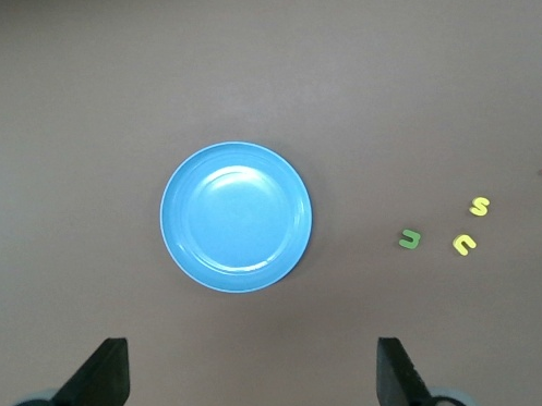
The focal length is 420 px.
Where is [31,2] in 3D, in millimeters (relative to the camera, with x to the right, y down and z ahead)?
(-328, -274, 570)

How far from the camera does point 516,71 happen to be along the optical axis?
0.533 m

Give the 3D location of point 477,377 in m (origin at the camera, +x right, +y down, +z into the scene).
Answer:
(0.281, 0.237, 0.573)

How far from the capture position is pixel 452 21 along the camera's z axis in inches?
20.99

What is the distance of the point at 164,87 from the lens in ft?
1.860

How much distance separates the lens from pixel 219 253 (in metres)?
0.574

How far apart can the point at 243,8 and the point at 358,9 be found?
0.151 metres

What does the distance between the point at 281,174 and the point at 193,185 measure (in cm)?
12.0

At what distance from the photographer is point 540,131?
0.538 meters

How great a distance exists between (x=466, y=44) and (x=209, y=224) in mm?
413

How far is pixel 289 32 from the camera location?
549 millimetres

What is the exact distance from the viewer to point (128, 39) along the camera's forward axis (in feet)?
1.853

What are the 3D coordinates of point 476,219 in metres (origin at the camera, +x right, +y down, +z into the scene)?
(0.272, 0.022, 0.554)

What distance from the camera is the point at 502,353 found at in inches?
22.37

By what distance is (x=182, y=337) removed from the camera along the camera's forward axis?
597mm

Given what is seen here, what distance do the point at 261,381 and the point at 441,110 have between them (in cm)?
44.2

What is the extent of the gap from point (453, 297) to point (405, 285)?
0.066 m

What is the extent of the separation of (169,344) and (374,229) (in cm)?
32.6
